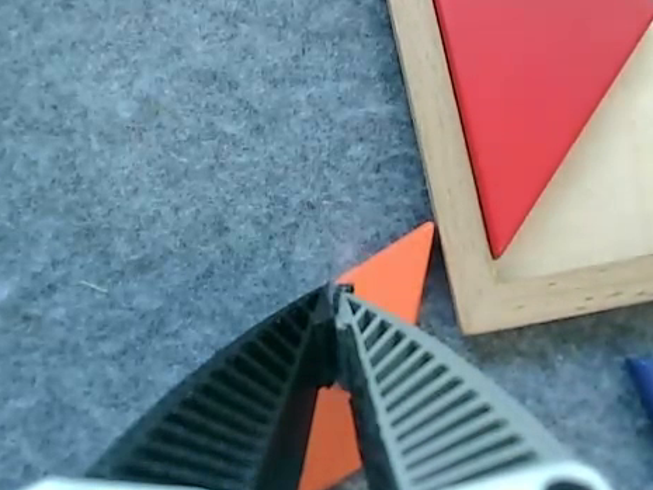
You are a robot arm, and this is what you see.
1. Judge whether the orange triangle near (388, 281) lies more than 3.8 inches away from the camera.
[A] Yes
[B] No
A
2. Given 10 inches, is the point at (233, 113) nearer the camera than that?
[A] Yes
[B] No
A
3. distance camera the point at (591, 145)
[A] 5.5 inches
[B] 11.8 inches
A
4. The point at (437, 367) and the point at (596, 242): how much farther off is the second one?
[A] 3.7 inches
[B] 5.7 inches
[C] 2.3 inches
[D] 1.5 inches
D
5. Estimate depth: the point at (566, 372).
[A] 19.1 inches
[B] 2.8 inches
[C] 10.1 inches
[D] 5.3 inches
D
